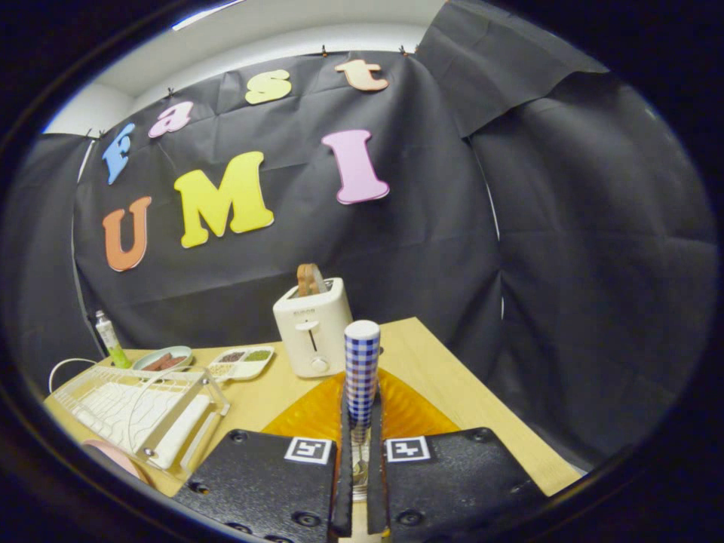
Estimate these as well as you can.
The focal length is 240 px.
How far back from the lens is the point at x=556, y=226? Tell me briefly.
Roughly 48 centimeters.

i need the depth for the wooden table at x=483, y=412
Tell me briefly.
22 centimeters.

Find a divided snack tray. Give the pixel, then the depth in centimeters.
x=243, y=362, 47 centimeters

